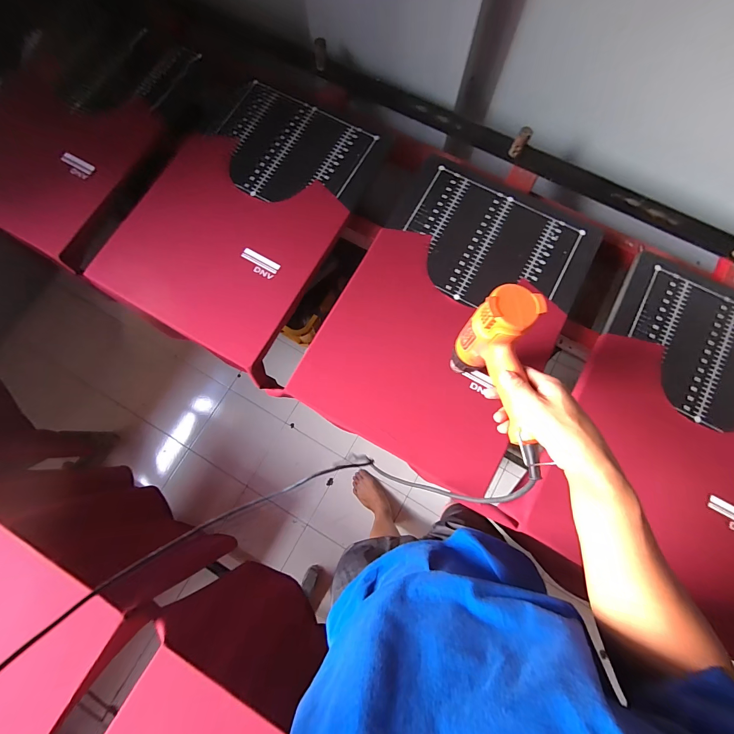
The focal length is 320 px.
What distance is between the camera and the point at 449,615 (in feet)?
1.139

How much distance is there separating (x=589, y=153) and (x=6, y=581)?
1.492 m

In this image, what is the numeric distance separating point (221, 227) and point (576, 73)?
2.528 feet

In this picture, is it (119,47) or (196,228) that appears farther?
(119,47)

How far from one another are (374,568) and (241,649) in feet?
0.932

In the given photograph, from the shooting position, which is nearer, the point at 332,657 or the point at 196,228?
the point at 332,657

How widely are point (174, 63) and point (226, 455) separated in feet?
4.426

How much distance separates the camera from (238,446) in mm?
1488

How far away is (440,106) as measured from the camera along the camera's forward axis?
0.710 m

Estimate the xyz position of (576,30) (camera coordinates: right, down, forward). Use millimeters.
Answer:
(377, -606, 578)

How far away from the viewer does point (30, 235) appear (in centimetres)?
69.2

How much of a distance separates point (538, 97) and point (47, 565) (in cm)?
136.9

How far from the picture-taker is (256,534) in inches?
53.77

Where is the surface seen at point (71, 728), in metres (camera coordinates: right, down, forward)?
(-0.668, 0.817, 0.724)

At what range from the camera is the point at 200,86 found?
0.715m

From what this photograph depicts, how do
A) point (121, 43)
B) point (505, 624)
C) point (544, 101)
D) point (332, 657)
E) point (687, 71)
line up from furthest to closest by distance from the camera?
point (121, 43) → point (544, 101) → point (687, 71) → point (332, 657) → point (505, 624)

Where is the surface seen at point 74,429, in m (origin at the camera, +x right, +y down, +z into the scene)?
(-1.174, 0.249, 1.288)

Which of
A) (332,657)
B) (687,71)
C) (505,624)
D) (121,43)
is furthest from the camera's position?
(121,43)

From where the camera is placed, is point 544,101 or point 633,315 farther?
point 544,101

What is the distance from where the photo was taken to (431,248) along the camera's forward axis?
657 mm

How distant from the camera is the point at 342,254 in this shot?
1.230 m

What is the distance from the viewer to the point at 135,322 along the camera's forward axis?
62.34 inches

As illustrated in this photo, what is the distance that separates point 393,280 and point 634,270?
49.0cm
